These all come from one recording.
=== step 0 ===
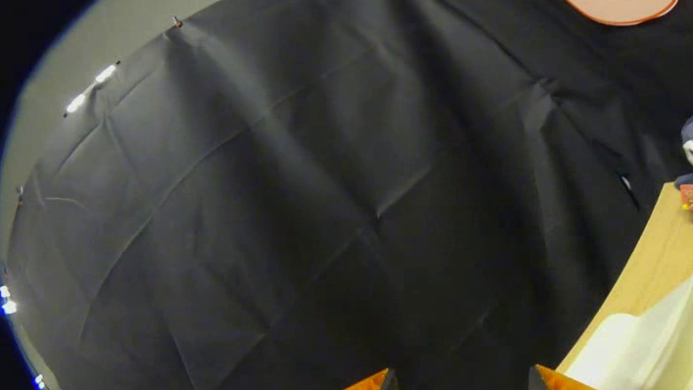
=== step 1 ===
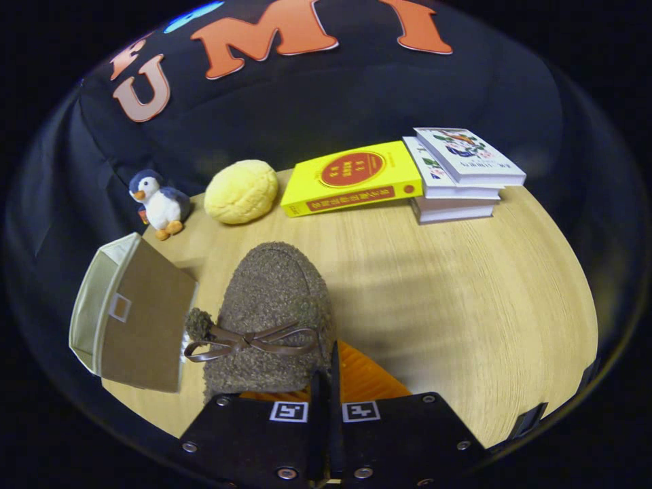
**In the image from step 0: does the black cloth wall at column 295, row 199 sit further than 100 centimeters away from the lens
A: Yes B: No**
B

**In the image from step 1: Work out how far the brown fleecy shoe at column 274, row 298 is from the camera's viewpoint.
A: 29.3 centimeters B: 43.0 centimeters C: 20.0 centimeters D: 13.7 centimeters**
D

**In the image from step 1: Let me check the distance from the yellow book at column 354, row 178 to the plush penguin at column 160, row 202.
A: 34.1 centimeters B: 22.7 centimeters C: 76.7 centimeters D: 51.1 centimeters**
D

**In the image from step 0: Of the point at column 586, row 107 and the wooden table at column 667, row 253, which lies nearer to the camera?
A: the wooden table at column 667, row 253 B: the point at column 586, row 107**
A

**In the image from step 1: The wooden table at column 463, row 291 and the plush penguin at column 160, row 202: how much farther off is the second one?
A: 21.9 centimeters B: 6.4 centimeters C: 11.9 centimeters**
A

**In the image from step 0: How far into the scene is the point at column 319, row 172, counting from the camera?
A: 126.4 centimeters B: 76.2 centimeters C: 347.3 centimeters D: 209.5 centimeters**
B

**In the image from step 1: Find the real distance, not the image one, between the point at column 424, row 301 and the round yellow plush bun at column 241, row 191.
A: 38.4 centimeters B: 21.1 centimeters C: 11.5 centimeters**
A

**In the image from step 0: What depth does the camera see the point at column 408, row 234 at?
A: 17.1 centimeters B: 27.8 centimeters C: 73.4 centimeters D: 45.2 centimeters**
C

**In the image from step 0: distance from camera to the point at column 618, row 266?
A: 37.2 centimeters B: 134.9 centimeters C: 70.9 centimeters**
C

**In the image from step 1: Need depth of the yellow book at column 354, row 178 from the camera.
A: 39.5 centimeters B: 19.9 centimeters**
A

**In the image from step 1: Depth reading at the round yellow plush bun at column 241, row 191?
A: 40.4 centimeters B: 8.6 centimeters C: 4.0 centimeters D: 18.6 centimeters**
A

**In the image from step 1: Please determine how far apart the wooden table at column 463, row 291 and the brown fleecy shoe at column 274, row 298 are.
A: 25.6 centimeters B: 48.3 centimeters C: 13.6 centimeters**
A

